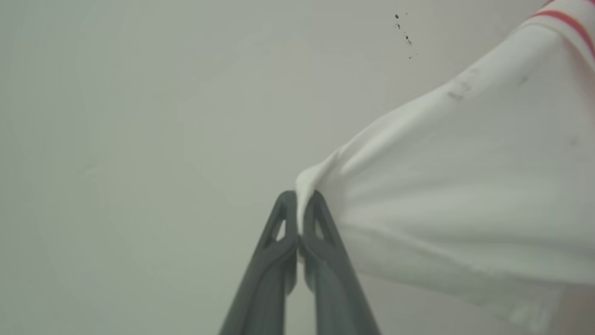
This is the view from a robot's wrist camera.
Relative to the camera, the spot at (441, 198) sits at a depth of 12.8 centimeters.
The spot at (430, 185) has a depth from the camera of 12.9 centimeters.
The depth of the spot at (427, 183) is 12.9 centimeters.
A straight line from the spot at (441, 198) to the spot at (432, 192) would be 0.4 centimeters long.
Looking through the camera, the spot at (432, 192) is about 12.8 centimeters away.
